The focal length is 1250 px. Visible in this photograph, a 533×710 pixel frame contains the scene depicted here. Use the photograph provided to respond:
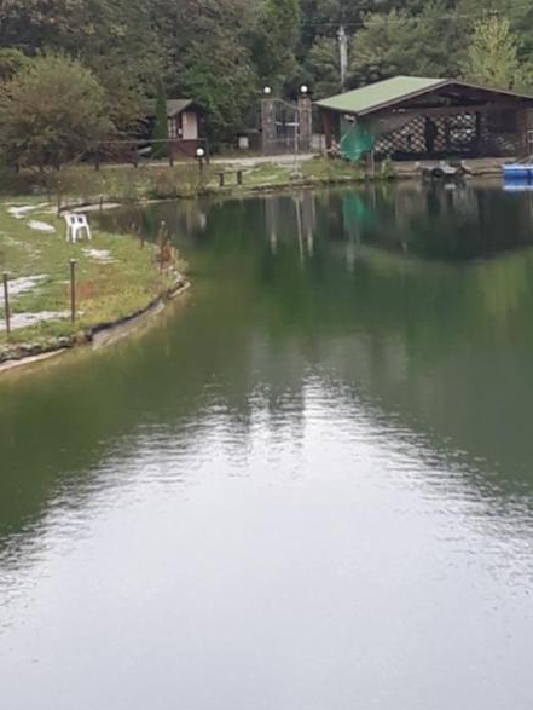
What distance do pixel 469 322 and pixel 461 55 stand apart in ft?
124

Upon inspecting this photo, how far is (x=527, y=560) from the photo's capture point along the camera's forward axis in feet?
29.3

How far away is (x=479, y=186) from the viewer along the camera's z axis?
40546 mm

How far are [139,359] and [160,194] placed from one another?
2229 centimetres

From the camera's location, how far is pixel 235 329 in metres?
17.6

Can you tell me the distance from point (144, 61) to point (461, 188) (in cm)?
1323

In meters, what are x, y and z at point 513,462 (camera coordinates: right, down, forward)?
(2.18, 0.94, 11.16)

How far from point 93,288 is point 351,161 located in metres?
26.5

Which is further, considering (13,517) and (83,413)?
(83,413)

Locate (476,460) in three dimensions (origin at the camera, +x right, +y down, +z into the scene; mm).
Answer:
(1882, 932, 11323)

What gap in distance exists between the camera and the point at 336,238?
2783 centimetres

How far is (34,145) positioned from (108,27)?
11.8m

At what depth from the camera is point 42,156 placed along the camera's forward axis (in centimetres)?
3416

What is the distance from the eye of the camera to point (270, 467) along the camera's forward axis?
11.5m

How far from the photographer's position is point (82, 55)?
140 ft

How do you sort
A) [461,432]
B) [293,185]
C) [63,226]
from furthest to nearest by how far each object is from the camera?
[293,185]
[63,226]
[461,432]

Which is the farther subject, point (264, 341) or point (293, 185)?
point (293, 185)

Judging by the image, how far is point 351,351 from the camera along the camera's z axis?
16127 millimetres

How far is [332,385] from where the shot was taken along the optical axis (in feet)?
47.5

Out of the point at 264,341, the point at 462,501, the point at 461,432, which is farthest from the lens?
the point at 264,341

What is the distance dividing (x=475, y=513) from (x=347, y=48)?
47.1 metres

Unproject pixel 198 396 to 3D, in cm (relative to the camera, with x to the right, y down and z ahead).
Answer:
(-74, 44, 1393)

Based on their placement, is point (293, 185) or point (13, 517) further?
point (293, 185)
